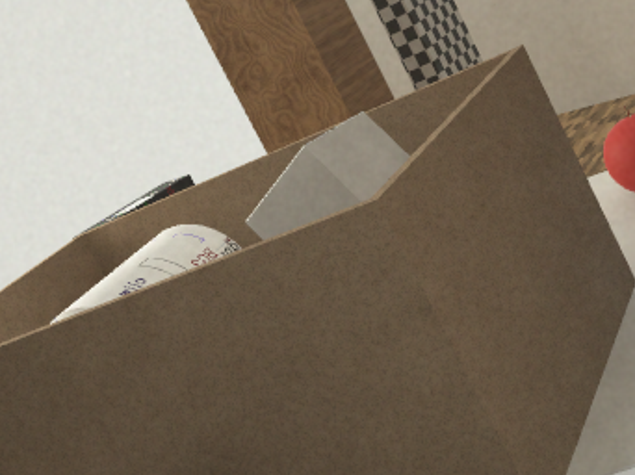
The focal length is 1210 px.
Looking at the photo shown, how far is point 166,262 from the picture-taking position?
0.736m

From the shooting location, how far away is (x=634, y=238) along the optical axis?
2.771 ft

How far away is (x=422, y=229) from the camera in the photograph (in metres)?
0.544

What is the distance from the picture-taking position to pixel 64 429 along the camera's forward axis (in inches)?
25.35
